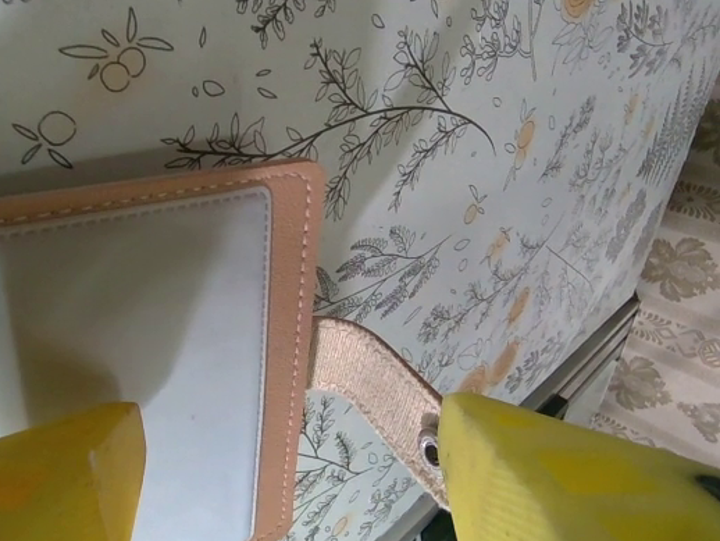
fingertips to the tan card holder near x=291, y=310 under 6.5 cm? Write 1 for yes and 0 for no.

1

